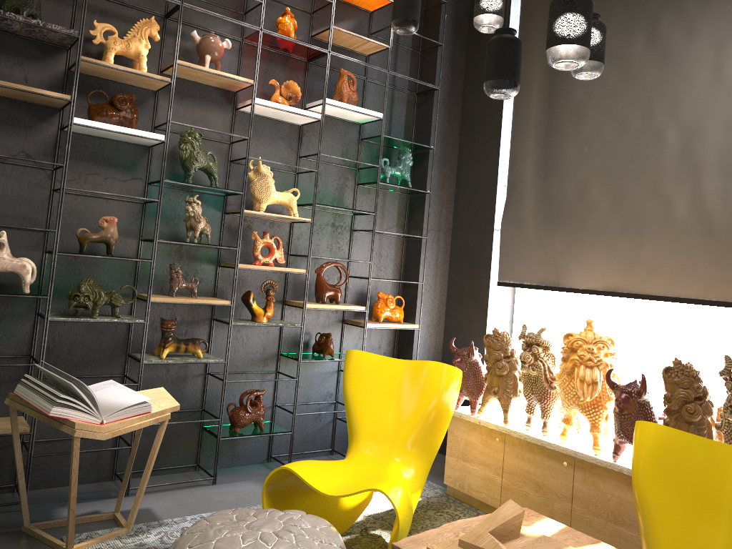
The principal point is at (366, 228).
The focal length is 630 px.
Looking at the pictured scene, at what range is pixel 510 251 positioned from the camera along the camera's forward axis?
14.6ft

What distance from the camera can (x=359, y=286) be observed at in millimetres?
4641

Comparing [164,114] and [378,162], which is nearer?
[164,114]

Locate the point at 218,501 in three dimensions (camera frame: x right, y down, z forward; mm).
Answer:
(-807, 1492, 3458)

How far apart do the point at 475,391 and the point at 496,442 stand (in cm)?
31

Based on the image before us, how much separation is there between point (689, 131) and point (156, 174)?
3.07 metres

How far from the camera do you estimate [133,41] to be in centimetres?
351

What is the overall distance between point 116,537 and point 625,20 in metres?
3.98

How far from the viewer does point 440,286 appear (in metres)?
4.87

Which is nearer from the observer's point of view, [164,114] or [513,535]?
[513,535]

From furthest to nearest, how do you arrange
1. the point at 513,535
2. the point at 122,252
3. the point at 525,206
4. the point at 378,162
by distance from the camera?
the point at 378,162, the point at 525,206, the point at 122,252, the point at 513,535

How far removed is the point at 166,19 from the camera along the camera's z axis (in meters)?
3.80

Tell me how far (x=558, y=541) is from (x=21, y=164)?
10.3ft

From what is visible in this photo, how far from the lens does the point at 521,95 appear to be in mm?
4527

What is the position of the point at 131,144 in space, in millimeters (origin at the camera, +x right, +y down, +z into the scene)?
(-1365, -494, 3687)

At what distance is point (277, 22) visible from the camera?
412 centimetres

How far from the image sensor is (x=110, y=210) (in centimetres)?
361

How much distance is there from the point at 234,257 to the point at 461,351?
1545mm

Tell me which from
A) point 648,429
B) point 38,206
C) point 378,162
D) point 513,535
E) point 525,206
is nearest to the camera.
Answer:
point 648,429

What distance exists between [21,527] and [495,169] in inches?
141

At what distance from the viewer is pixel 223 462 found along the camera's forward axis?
13.2ft

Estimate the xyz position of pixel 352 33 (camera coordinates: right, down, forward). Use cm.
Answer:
(-9, -132, 428)

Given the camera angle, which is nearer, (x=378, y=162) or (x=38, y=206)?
(x=38, y=206)
